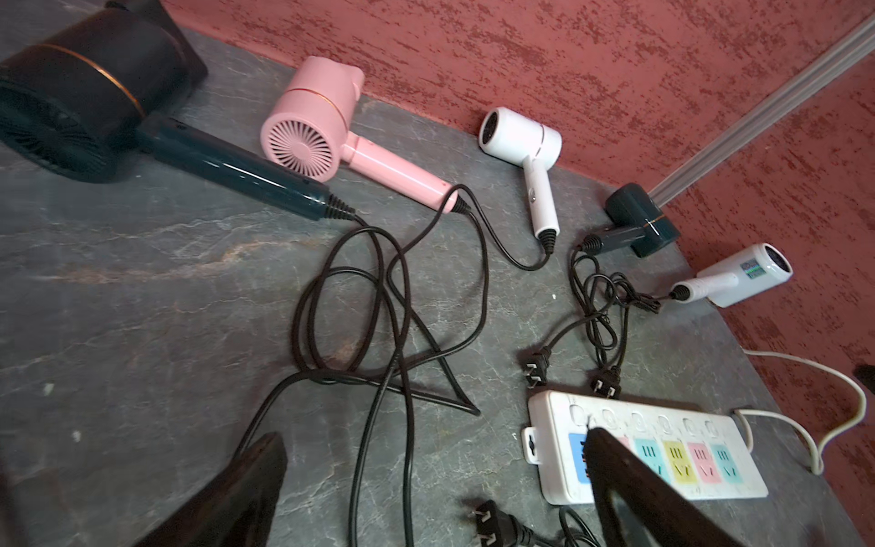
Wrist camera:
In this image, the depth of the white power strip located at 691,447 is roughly 32.0 centimetres.
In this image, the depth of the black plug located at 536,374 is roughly 29.7 centimetres.
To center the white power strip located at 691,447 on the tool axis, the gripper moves 26.8 centimetres to the right and 21.0 centimetres down.
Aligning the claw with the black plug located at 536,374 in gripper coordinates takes 9.8 centimetres to the right and 12.9 centimetres down.
